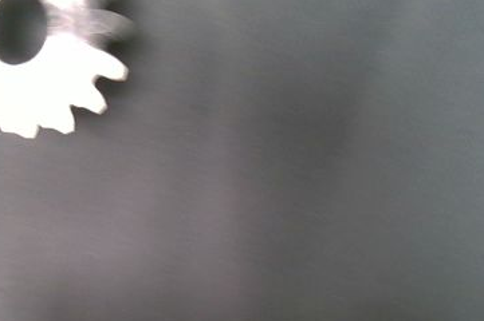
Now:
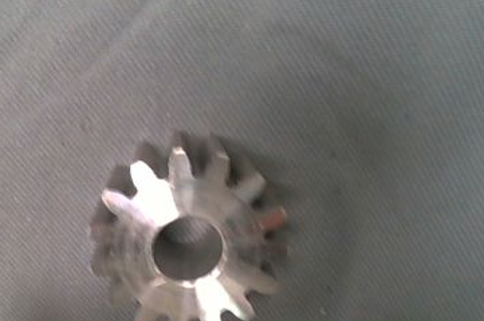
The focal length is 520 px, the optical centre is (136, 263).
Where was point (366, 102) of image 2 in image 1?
out of view
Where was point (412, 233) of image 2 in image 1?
[277, 41]
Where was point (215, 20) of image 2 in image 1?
out of view
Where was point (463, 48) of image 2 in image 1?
out of view
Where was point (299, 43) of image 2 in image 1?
out of view
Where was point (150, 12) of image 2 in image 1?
out of view
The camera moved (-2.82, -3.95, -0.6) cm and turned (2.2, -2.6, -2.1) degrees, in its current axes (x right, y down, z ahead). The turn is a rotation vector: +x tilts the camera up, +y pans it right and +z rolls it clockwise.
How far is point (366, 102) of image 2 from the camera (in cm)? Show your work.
In image 1: out of view, so can't triangulate
Estimated depth ≈ 11.9 cm
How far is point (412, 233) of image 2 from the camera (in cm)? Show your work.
In image 1: (277, 41)
Lens distortion: small
With the camera's turn undone = (277, 41) rotated by (-2.2, 2.6, 2.1) degrees = (308, 67)
Shift in y = 67 - 233 = -166 px
Pixels from centre = 67 - 263 = -196 px
Depth = (focal length · move down - pixels from centre · move ahead) / shift = (520 · (-3.95) - (-196) · (-0.6)) / (-166) = (-2054 - 117.6) / (-166) = -2171.6 / (-166) = 13.1 cm
